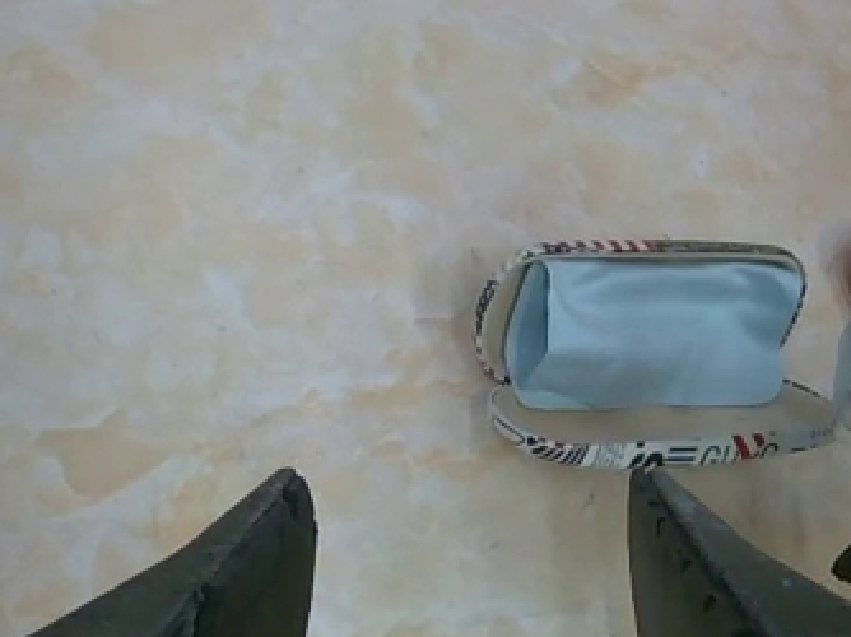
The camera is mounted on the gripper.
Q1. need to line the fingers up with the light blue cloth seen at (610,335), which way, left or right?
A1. right

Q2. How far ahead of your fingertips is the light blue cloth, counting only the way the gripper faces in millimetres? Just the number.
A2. 187

